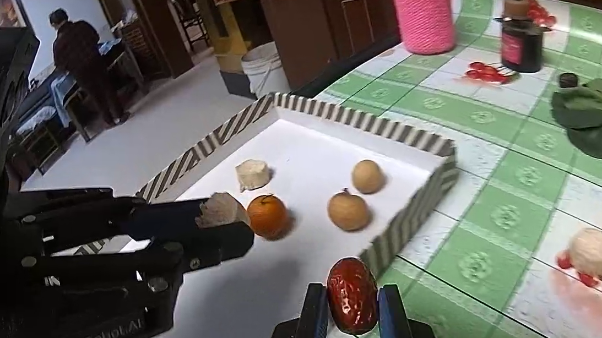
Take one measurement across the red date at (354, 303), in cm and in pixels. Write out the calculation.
Real size ≈ 2.9 cm
Endpoints: (344, 258), (362, 334)
Apparent size = √((362 − 344)² + (334 − 258)²) = 78 px
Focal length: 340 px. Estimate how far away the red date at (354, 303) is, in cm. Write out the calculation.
Depth = focal length × real size ÷ apparent size = 340 × 2.9 ÷ 78 = 12.6 cm
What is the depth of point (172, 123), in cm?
226.4
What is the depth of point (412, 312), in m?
0.192
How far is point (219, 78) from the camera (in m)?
2.671
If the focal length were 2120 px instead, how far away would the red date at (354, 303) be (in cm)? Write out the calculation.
Depth = focal length × real size ÷ apparent size = 2120 × 2.9 ÷ 78 = 78.8 cm
